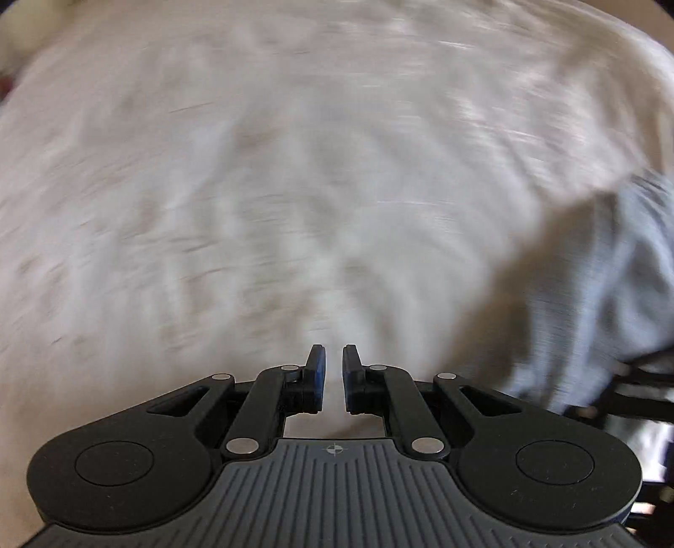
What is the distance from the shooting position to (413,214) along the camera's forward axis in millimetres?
260

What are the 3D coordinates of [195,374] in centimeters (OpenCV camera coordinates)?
(-11.5, 7.1, 22.6)

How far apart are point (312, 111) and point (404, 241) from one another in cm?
17.8

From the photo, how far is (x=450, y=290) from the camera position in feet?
0.780

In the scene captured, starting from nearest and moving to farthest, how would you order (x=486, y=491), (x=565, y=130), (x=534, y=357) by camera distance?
(x=486, y=491) → (x=534, y=357) → (x=565, y=130)

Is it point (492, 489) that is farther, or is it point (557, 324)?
point (557, 324)

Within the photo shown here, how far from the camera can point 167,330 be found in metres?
0.236

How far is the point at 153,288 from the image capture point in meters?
0.248

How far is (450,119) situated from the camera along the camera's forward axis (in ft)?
0.954

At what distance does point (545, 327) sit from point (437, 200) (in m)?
0.143

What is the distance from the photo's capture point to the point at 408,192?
0.267 meters

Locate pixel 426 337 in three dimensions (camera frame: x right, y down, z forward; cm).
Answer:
(6.5, 4.0, 22.8)

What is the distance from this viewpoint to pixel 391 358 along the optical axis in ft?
0.737

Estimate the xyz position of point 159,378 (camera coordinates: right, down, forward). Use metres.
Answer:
(-0.152, 0.079, 0.224)

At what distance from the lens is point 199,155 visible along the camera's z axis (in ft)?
0.962

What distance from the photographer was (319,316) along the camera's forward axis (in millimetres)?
238

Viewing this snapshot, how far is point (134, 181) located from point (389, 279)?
29.8 cm

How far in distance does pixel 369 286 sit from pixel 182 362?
164mm

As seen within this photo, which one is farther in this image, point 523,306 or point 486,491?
point 523,306

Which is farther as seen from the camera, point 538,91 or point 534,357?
point 538,91

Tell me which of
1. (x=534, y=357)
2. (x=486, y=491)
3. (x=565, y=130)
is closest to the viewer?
(x=486, y=491)

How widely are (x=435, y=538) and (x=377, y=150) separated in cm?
29.8

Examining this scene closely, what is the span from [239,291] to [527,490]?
0.237m
